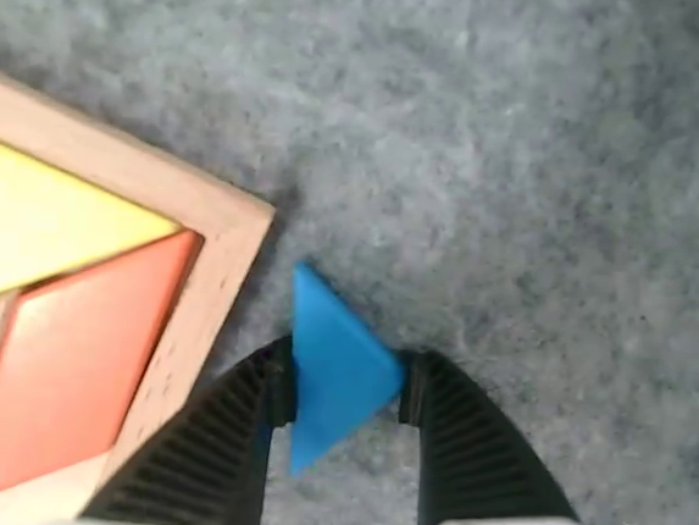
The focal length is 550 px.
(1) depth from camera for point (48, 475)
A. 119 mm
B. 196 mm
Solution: A.
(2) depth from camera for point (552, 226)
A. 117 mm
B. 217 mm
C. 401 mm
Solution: A.
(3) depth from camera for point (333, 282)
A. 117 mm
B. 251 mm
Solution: A.
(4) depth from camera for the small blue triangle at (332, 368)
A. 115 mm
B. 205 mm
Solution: A.
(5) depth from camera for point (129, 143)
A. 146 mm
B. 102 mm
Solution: B.
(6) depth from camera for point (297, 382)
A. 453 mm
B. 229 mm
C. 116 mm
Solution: C.
